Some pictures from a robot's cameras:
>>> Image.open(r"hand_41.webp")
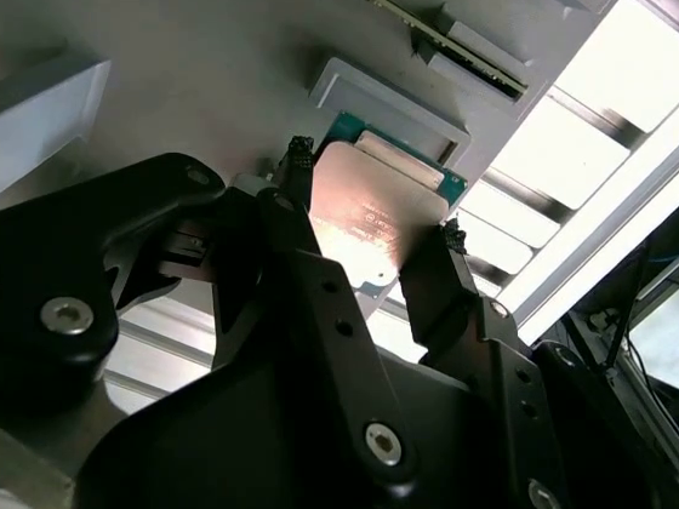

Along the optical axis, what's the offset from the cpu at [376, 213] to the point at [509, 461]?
-2.9 inches.
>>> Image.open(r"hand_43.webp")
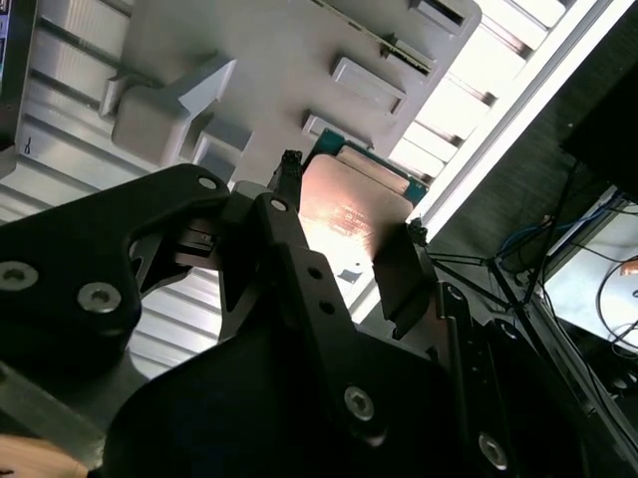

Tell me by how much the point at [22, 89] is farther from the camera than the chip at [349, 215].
The point at [22, 89] is farther by 5.7 inches.
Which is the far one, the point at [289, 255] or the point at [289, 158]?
The point at [289, 158] is the more distant one.
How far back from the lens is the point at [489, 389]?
Around 3.2 inches.
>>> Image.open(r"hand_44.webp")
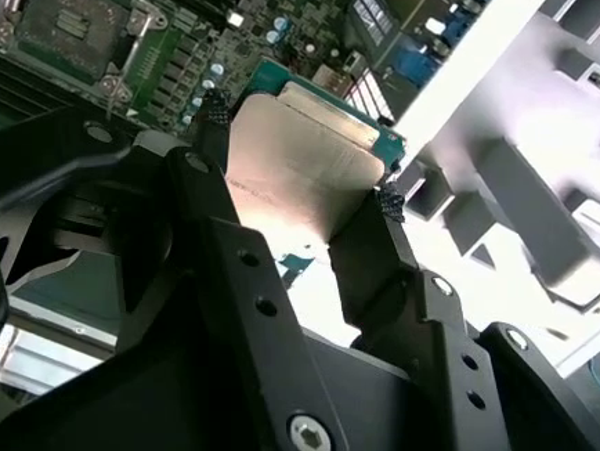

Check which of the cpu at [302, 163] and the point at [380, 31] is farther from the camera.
The point at [380, 31], it's more distant.
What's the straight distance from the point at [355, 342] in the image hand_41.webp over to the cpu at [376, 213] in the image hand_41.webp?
Best guess: 2.8 inches.
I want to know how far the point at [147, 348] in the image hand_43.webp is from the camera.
It's about 18.6 inches away.
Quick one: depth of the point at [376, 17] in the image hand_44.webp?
Around 10.8 inches.
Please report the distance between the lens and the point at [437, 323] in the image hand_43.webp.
That's 4.1 inches.
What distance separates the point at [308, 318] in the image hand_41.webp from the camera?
Its depth is about 3.0 inches.
